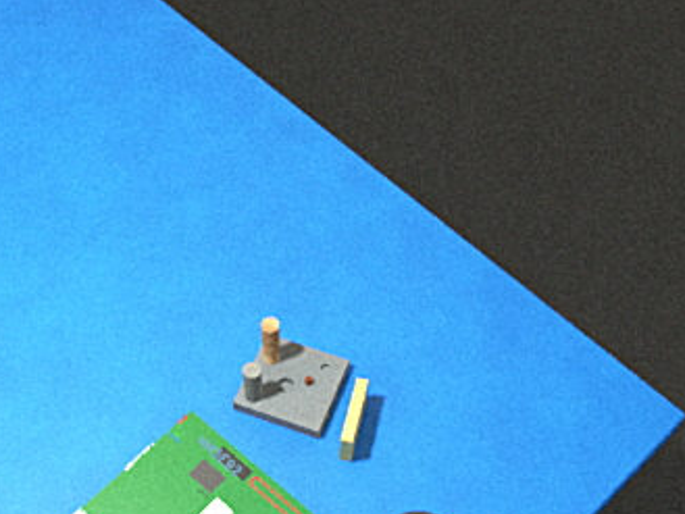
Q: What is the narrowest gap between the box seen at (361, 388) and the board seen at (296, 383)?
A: 0.6 in
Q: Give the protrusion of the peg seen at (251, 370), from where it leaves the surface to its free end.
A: 1.5 in
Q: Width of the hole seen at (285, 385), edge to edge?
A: 0.6 in
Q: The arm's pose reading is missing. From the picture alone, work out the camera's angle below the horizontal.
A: 51 degrees
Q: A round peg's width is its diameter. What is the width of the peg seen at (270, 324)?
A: 0.6 in
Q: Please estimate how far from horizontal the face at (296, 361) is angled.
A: 0 degrees
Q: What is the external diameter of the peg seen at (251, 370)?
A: 0.6 in
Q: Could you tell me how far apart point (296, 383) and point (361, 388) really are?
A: 2.3 in
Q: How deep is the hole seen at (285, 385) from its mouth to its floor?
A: 0.2 in
